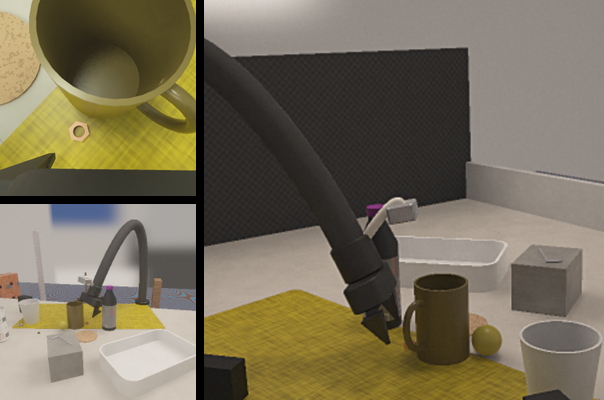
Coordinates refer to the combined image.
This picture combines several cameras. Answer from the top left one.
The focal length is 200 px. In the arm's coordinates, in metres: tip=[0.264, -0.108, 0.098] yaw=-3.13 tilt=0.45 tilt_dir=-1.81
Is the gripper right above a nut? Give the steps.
Nut: at (72, 131)
Where the gripper would land: (122, 150)
Gap right in the image ≈ -0.046 m
Gap up in the image ≈ 0.017 m
Image right, in the arm's axes = (cos(yaw), sin(yaw)) = (cos(-3.13), sin(-3.13)) = (-1.000, -0.012)
Image up, in the arm's axes = (-sin(yaw), cos(yaw)) = (0.012, -1.000)
Move = gap right × image right + gap up × image up = -0.046 × (-1.000, -0.012) + 0.017 × (0.012, -1.000) = (0.046, -0.016) m
Target = tip + move = (0.264, -0.108) + (0.046, -0.016) = (0.310, -0.124) m
Distance to move = √(0.046² + (-0.016)²) = 0.049 m
Lined up (within 0.02 m)? 0.049 ≥ 0.02, so no
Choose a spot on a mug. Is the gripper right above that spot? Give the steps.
Mug: at (119, 55)
Where the gripper would land: (122, 150)
Gap right in the image ≈ -0.003 m
Gap up in the image ≈ 0.089 m
Image right, in the arm's axes = (cos(yaw), sin(yaw)) = (cos(-3.13), sin(-3.13)) = (-1.000, -0.012)
Image up, in the arm's axes = (-sin(yaw), cos(yaw)) = (0.012, -1.000)
Move = gap right × image right + gap up × image up = -0.003 × (-1.000, -0.012) + 0.089 × (0.012, -1.000) = (0.004, -0.089) m
Target = tip + move = (0.264, -0.108) + (0.004, -0.089) = (0.268, -0.197) m
Distance to move = √(0.004² + (-0.089)²) = 0.089 m
Lined up (within 0.02 m)? 0.089 ≥ 0.02, so no
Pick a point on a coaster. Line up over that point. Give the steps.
Coaster: at (4, 58)
Where the gripper would land: (122, 150)
Gap right in the image ≈ -0.111 m
Gap up in the image ≈ 0.083 m
Image right, in the arm's axes = (cos(yaw), sin(yaw)) = (cos(-3.13), sin(-3.13)) = (-1.000, -0.012)
Image up, in the arm's axes = (-sin(yaw), cos(yaw)) = (0.012, -1.000)
Move = gap right × image right + gap up × image up = -0.111 × (-1.000, -0.012) + 0.083 × (0.012, -1.000) = (0.112, -0.082) m
Target = tip + move = (0.264, -0.108) + (0.112, -0.082) = (0.376, -0.190) m
Distance to move = √(0.112² + (-0.082)²) = 0.139 m
Already lined up (within 0.02 m)? 0.139 ≥ 0.02, so no
